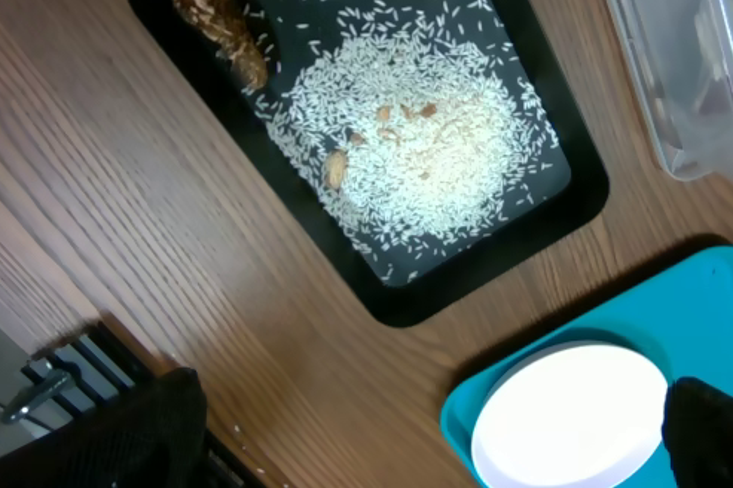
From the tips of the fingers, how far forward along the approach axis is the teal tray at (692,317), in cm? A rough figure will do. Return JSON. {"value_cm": 28}
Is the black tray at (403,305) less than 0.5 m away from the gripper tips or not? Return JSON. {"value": true}
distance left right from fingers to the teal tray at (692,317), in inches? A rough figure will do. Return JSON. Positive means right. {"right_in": 9}
